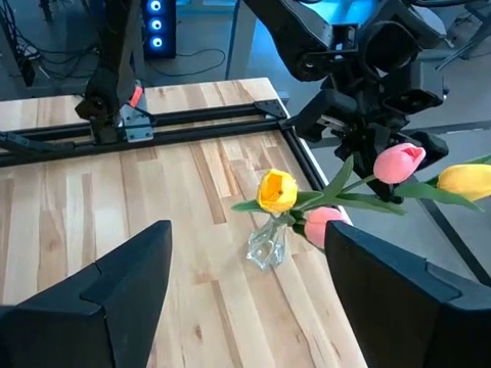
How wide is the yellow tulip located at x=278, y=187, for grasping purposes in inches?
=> Approximately 1.2 inches.
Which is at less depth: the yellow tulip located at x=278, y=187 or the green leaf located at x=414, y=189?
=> Should be the yellow tulip.
